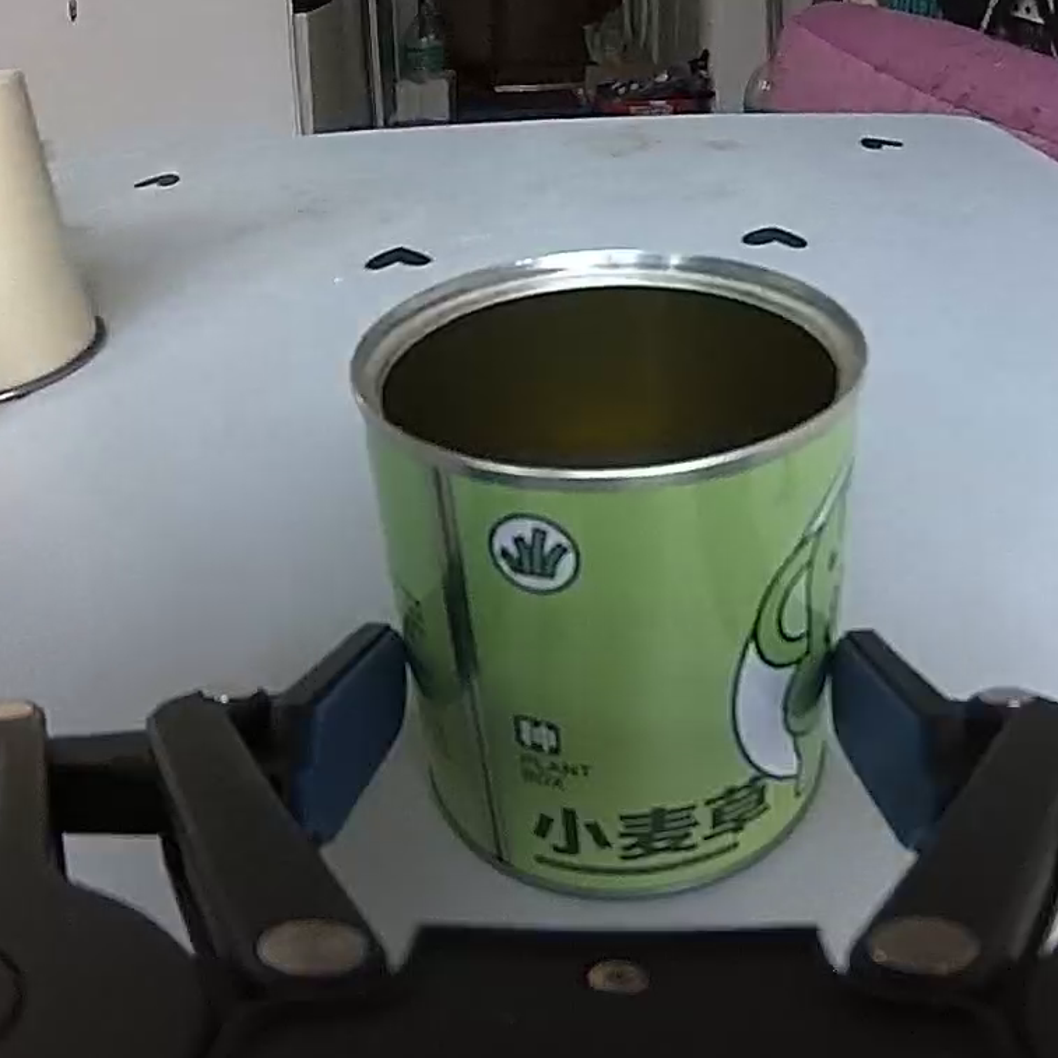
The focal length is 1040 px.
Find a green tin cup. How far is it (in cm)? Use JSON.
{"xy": [619, 597], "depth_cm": 11.6}
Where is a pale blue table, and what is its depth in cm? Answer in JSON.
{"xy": [1025, 429], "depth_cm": 29.1}
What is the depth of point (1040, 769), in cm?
8.0
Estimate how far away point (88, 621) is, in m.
0.212
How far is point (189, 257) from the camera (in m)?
0.426
